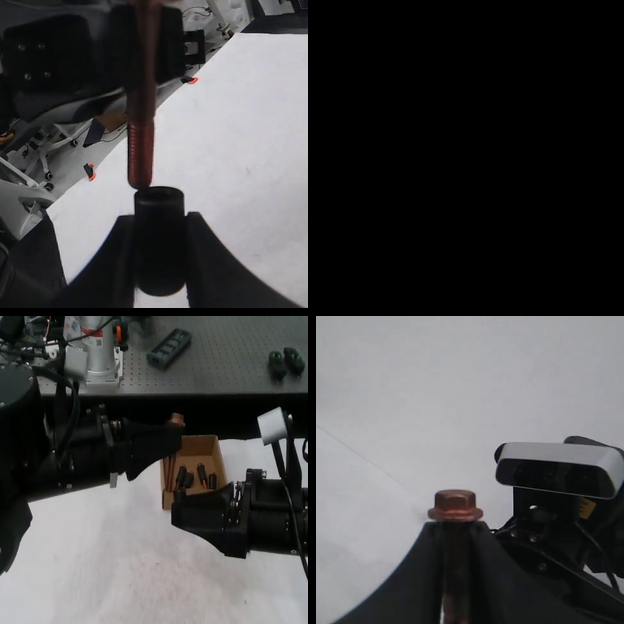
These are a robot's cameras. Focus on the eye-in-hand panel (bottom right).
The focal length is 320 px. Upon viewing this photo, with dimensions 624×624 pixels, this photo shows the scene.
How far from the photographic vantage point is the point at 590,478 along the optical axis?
0.706ft

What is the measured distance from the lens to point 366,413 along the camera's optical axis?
708 millimetres

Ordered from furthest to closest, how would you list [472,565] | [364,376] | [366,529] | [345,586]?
[364,376], [366,529], [345,586], [472,565]

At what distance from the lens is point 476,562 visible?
0.301 ft

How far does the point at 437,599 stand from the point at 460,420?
60.5 cm

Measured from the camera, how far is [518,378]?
0.63m

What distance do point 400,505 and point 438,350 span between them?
13.27 inches

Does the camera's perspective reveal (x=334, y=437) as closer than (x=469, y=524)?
No

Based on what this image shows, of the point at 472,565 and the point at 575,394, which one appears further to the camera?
the point at 575,394

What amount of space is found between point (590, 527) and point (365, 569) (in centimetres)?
34.5

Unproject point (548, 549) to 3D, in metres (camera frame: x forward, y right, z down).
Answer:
(0.213, 0.051, 0.051)

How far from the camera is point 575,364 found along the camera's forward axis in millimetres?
606

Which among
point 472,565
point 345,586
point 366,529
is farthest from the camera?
point 366,529

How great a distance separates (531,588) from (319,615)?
1.274ft

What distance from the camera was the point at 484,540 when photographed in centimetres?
10.0

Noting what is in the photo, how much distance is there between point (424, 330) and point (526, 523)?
0.53 m

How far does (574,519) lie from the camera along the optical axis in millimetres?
255

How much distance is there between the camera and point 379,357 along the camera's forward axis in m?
0.66

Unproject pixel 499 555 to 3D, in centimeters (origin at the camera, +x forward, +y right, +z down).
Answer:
(9.1, 0.8, 2.4)

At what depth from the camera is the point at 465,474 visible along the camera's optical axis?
2.351 ft

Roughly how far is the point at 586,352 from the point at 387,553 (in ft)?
1.67

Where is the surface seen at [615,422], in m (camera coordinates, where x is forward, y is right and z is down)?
(0.631, 0.279, -0.092)

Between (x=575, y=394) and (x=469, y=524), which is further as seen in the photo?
(x=575, y=394)
